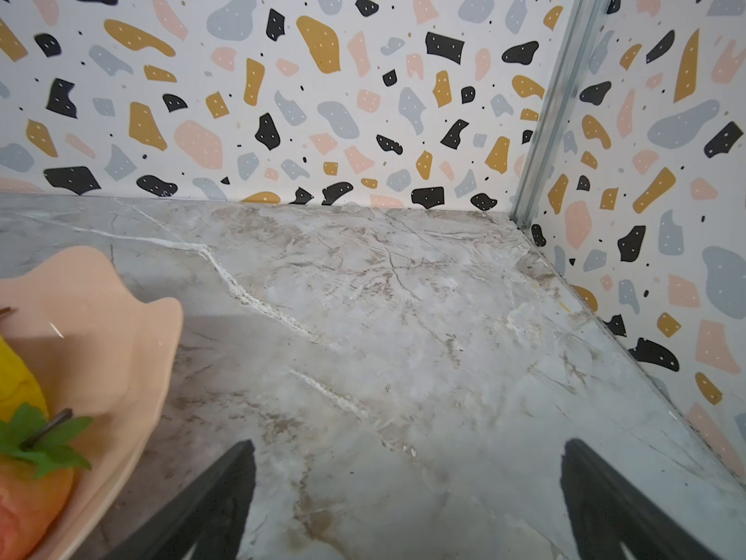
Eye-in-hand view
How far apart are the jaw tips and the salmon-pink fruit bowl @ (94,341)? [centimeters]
It measures 22.2 cm.
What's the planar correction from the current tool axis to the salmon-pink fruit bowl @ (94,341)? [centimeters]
Shift 19.6 cm to the left and 3.5 cm down.
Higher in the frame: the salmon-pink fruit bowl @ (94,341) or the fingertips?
In the frame, the salmon-pink fruit bowl @ (94,341) appears higher than the fingertips.
